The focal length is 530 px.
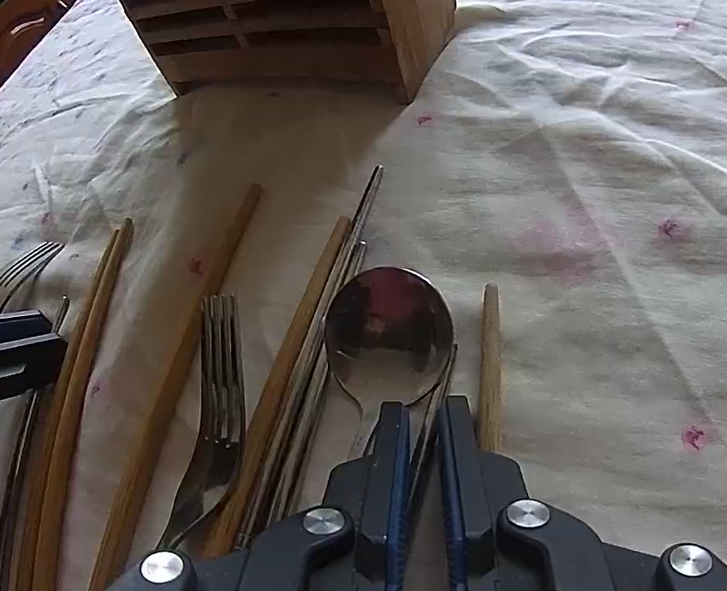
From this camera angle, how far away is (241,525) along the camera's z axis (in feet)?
0.406

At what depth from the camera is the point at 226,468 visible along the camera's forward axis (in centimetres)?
13.3

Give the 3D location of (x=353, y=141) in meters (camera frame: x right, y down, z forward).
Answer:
(-0.004, -0.057, 0.192)

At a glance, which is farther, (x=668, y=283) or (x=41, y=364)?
(x=41, y=364)

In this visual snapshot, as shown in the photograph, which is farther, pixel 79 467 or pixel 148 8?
pixel 148 8

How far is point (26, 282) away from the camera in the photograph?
0.201 m

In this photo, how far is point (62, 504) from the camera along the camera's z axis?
14.3cm

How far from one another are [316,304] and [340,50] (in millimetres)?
103

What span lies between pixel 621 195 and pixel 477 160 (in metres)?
0.049

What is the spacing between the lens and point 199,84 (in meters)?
0.250

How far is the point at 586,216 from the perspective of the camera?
0.475 ft

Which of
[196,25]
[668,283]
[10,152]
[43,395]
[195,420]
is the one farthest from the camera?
[10,152]

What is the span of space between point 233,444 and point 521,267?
0.093 m

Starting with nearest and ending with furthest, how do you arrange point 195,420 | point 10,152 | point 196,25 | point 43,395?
point 195,420 < point 43,395 < point 196,25 < point 10,152

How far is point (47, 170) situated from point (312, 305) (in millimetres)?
212

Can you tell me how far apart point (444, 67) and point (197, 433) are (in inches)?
6.61

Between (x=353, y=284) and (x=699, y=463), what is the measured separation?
0.322 feet

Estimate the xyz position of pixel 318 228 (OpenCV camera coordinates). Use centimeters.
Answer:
(-1.5, -2.2, 17.2)

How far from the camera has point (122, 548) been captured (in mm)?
129

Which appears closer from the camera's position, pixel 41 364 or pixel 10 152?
pixel 41 364

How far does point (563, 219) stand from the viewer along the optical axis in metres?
0.147

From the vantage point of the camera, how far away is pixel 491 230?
0.153m

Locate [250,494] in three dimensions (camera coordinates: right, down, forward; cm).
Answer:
(-3.0, 5.1, 12.8)
